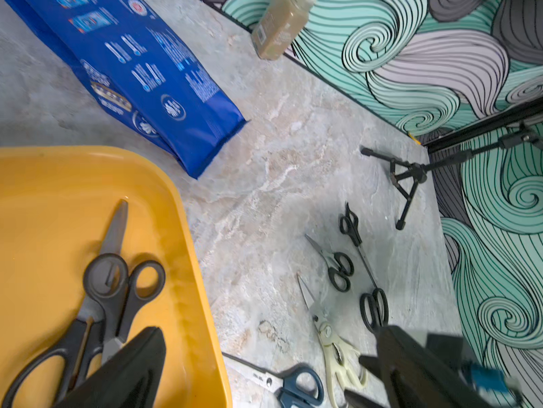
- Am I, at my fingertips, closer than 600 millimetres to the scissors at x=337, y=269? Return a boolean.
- True
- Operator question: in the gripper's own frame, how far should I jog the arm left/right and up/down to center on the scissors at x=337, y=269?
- Right by 112 millimetres, then down by 172 millimetres
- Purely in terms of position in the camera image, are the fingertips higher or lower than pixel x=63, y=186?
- Lower
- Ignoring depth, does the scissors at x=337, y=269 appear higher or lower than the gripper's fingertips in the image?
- Higher
